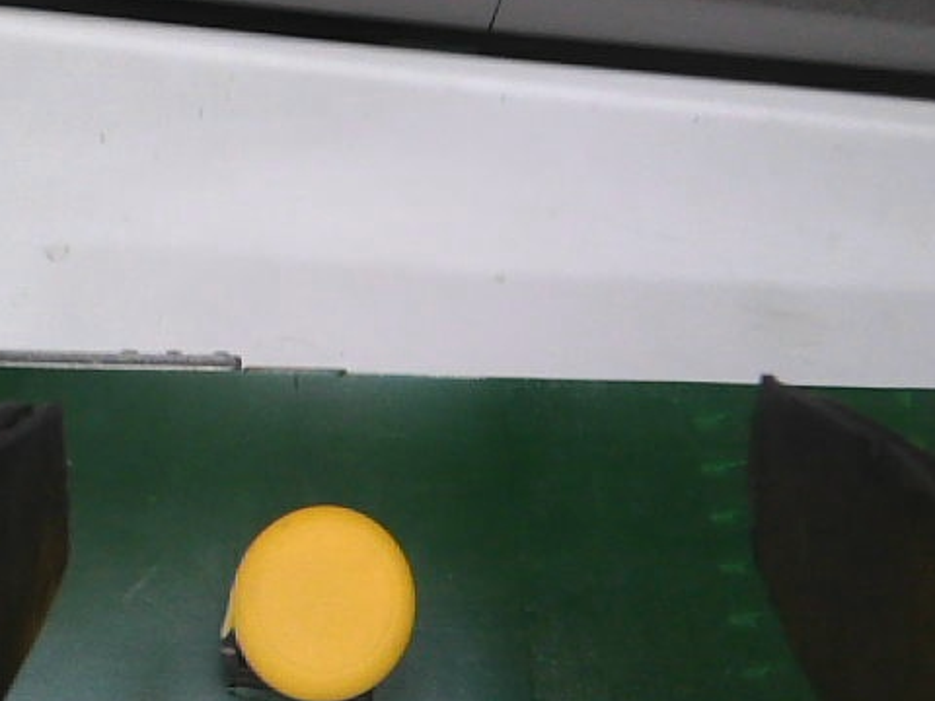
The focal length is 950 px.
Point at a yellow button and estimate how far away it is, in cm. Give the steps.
Location: (324, 602)
Opposite edges: (230, 585), (414, 629)
Apparent size = √((414 − 230)² + (629 − 585)²) = 189 px
Actual size ≈ 4.0 cm
Depth = focal length × actual size ÷ apparent size = 950 × 4.0 ÷ 189 = 20.1 cm
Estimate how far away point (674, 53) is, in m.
0.475
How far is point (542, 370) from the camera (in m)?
0.381
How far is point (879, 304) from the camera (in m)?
0.423
